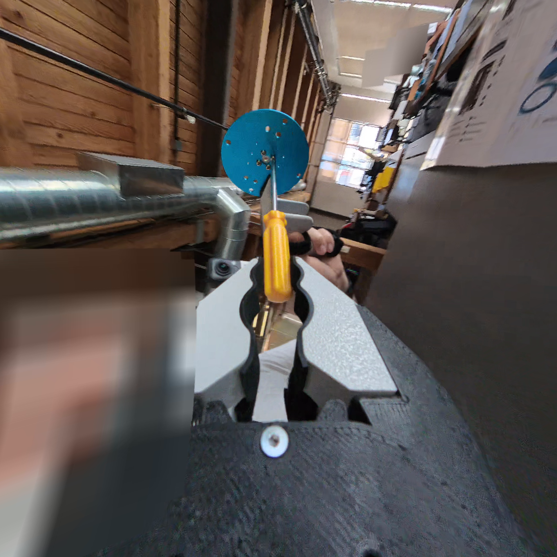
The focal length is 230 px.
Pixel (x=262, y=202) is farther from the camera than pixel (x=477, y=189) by six centimetres.
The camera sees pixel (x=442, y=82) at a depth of two hundred ninety-eight centimetres.
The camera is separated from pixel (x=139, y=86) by two hundred sixteen centimetres.
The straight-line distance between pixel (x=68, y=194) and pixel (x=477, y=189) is one hundred eighty centimetres.
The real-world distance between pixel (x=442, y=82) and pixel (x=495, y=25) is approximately four hundred four centimetres.
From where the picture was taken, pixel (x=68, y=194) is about one hundred thirty-two centimetres away.
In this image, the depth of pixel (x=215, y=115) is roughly three hundred eight centimetres.
